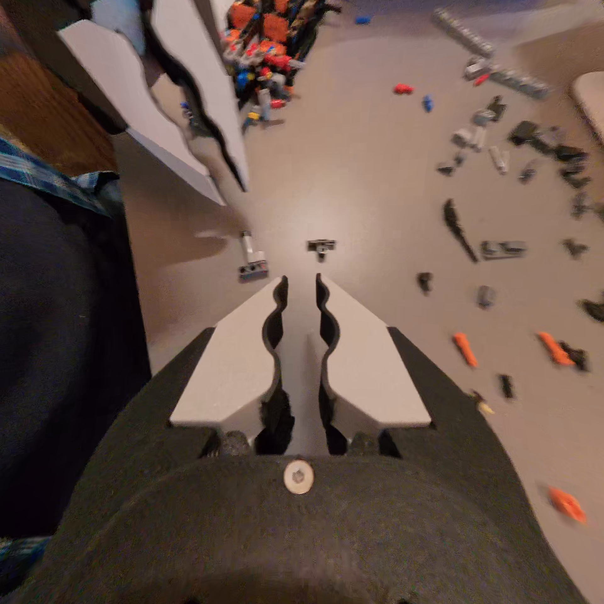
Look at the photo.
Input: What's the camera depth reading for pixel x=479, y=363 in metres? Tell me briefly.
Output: Pixel x=479, y=363 sits about 0.184 m away.
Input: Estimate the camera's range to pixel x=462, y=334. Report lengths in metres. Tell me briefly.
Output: Approximately 0.184 m.
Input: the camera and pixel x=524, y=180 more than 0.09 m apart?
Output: Yes.
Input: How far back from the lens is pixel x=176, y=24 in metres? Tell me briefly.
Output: The depth is 0.135 m.
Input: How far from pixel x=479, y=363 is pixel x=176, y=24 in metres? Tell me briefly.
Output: Looks like 0.279 m.
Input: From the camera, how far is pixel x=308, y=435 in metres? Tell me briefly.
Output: It's 0.169 m away.
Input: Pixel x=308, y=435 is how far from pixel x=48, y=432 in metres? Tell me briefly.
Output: My estimate is 0.147 m.
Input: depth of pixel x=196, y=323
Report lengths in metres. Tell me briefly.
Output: It's about 0.190 m away.
